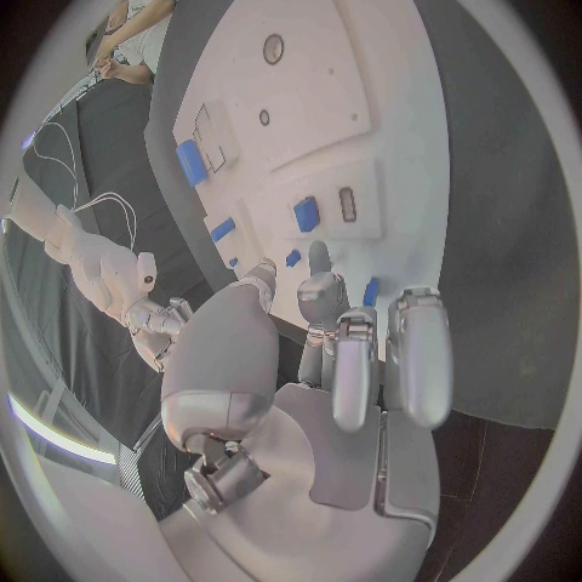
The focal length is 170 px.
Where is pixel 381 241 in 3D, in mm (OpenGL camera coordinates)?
(76, 36, -127)

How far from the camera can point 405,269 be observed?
0.125 m

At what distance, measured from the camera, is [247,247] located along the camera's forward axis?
25.4 cm

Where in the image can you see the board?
(329, 85)

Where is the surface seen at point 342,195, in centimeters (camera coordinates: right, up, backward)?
(3.9, 6.3, -12.0)

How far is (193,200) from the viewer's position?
0.326 m

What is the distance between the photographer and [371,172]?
0.096 meters

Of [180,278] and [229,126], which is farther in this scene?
[180,278]

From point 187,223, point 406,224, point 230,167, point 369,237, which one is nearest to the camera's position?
point 406,224

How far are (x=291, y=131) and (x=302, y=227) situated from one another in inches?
2.70

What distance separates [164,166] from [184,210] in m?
0.134

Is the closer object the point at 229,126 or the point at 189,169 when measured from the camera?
the point at 229,126

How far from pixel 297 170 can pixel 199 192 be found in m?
0.252

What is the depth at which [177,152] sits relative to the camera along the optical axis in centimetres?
18.6

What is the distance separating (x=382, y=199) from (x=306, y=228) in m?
0.068

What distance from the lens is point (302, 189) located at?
0.463ft

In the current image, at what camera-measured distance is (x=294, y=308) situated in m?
0.299

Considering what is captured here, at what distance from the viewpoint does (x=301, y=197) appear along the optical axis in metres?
0.147
